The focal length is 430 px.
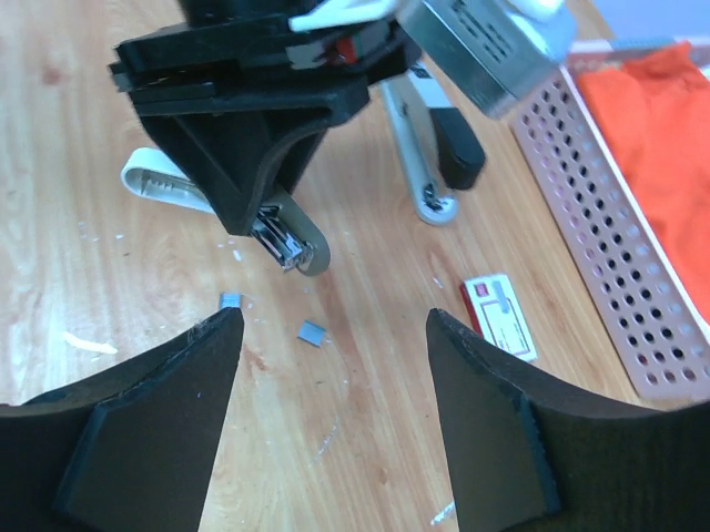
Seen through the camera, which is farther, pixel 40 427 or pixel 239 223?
pixel 239 223

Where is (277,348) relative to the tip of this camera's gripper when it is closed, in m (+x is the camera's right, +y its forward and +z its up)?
(-0.043, 0.140, -0.038)

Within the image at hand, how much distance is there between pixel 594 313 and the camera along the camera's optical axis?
0.36 meters

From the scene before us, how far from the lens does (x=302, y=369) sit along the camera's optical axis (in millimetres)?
288

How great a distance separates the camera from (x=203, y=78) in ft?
0.51

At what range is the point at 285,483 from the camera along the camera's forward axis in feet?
0.86

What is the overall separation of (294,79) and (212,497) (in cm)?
23.2

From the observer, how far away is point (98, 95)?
12.81 inches

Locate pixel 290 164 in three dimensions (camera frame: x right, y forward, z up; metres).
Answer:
(-0.032, 0.222, 0.051)

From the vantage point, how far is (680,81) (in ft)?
1.28

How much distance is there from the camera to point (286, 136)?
0.15 m

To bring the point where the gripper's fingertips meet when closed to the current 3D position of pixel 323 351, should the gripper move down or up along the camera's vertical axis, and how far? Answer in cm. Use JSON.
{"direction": "down", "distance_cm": 4.1}

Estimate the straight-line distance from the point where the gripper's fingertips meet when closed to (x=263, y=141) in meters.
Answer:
0.07

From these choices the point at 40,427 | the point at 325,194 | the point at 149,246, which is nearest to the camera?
the point at 40,427

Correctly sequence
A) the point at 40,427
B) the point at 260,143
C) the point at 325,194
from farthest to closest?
1. the point at 325,194
2. the point at 260,143
3. the point at 40,427

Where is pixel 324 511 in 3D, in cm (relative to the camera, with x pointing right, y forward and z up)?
(-1.7, 26.0, -15.1)

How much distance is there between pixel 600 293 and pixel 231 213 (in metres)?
0.30

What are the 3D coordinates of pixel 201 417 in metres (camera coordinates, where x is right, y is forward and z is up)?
(-0.038, 0.109, -0.039)

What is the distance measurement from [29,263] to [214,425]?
0.752 ft

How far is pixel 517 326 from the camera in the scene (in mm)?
323

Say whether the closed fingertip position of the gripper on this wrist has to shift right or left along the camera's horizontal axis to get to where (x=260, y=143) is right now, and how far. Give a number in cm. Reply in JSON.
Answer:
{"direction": "left", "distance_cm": 3.0}

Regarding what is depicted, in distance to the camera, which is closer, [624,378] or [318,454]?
[318,454]

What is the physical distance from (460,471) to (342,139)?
305 mm

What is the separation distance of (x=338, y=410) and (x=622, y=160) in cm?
27.0

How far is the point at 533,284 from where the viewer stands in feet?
1.17

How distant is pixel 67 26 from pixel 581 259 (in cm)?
46.2

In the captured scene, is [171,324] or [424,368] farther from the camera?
[424,368]
